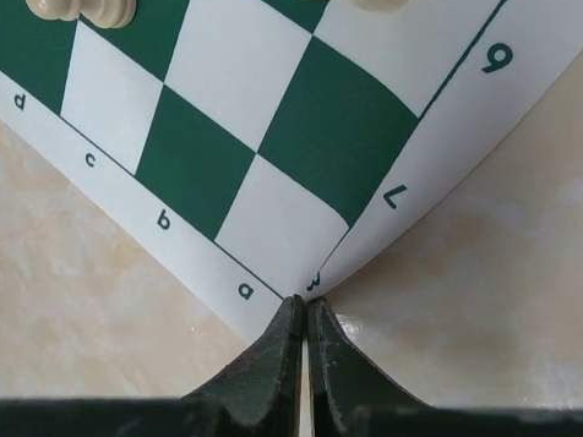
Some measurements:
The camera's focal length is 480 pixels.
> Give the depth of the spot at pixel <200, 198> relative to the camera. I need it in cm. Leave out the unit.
16.0
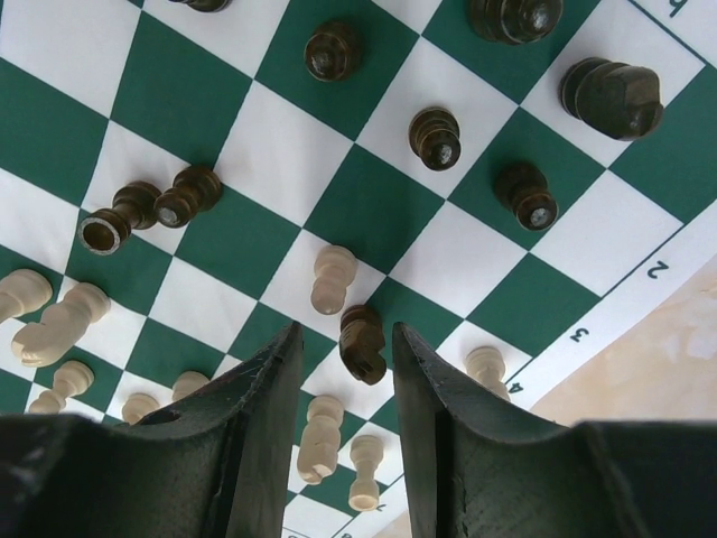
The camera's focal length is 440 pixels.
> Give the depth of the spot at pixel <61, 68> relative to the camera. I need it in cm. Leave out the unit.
13.9
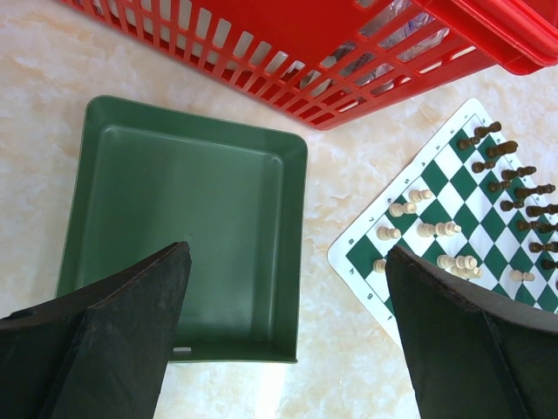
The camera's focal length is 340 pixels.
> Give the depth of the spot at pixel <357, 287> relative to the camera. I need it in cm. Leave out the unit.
38.1
